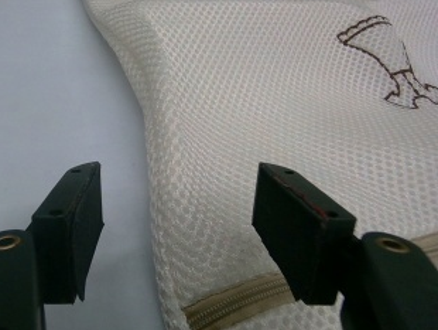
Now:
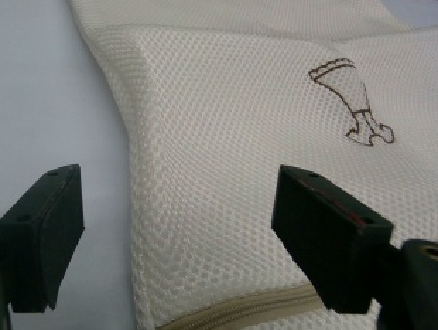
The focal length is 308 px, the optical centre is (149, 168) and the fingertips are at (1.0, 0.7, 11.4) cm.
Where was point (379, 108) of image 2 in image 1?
[422, 67]
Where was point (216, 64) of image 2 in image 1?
[233, 34]
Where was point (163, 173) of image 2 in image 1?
[181, 146]
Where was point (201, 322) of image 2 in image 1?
[230, 300]
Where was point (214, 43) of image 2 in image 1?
[229, 11]
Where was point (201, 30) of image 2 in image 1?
out of view
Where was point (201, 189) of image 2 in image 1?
[224, 162]
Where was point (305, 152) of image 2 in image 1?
[339, 119]
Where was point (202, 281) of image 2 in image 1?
[230, 256]
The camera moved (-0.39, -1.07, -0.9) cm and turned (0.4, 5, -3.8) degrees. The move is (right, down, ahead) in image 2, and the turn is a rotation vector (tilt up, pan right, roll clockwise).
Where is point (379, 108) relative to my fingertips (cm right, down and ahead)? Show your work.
In image 1: (422, 67)
Lens distortion: small
Without the rotation = (422, 67) rotated by (-0.4, -5, 3.8) degrees = (382, 92)
Parallax in y = 92 − 108 = -16 px
Pixels from centre = 92 − 168 = -76 px
Depth = (focal length × move down − pixels from centre × move ahead) ÷ parallax = (308 × (-1.07) − (-76) × (-0.9)) ÷ (-16) = (-329.56 − 68.4) ÷ (-16) = -397.96 ÷ (-16) = 24.9 cm
Right of the camera ≈ 18.8 cm
Down from the camera ≈ -4.9 cm
Offset = (right, down, depth) − fingertips = (18.8, -4.9, 24.9) − (1.0, 0.7, 11.4) = (17.8, -5.6, 13.5) cm
Is that point where the fingertips would close? no
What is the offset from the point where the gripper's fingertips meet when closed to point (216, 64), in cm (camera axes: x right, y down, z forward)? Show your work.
In image 1: (233, 34)
Lens distortion: small
Without the rotation = (233, 34) rotated by (-0.4, -5, 3.8) degrees = (213, 44)
Parallax in y = 44 − 64 = -20 px
Pixels from centre = 44 − 168 = -124 px
Depth = (focal length × move down − pixels from centre × move ahead) ÷ parallax = (308 × (-1.07) − (-124) × (-0.9)) ÷ (-20) = (-329.56 − 111.6) ÷ (-20) = -441.16 ÷ (-20) = 22.1 cm
Right of the camera = (x − centre x) × depth ÷ focal length = (216 − 149) × 22.1 ÷ 308 = 4.8 cm
Down from the camera = (y − centre y) × depth ÷ focal length = (64 − 168) × 22.1 ÷ 308 = -7.5 cm
Offset = (right, down, depth) − fingertips = (4.8, -7.5, 22.1) − (1.0, 0.7, 11.4) = (3.8, -8.2, 10.7) cm
Is that point where the fingertips would close? no
